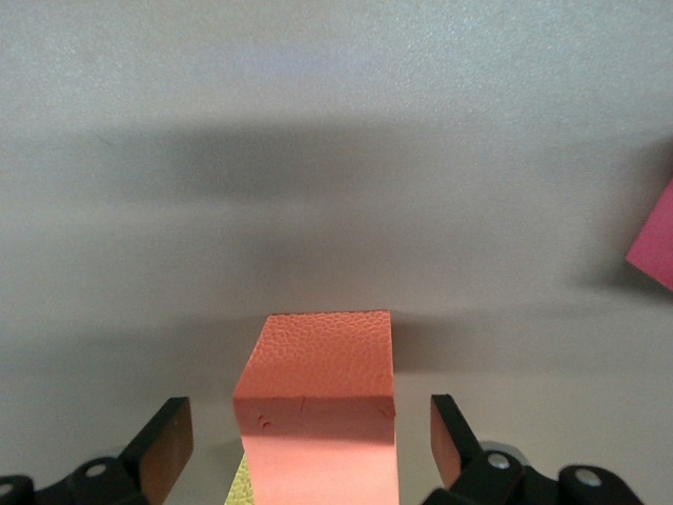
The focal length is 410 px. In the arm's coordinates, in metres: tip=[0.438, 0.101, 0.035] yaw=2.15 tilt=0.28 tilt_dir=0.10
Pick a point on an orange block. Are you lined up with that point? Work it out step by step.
Orange block: at (319, 405)
Going straight down, the gripper lands at: (311, 402)
Gap right in the image ≈ 0.006 m
Gap up in the image ≈ 0.013 m
Image right, in the arm's axes = (cos(yaw), sin(yaw)) = (cos(2.15), sin(2.15)) = (-0.547, 0.837)
Image up, in the arm's axes = (-sin(yaw), cos(yaw)) = (-0.837, -0.547)
Move = gap right × image right + gap up × image up = 0.006 × (-0.547, 0.837) + 0.013 × (-0.837, -0.547) = (-0.014, -0.002) m
Goal = tip + move = (0.438, 0.101) + (-0.014, -0.002) = (0.424, 0.099) m
Distance to move = √((-0.014)² + (-0.002)²) = 0.014 m
Lined up (within 0.02 m)? 0.014 < 0.02, so yes
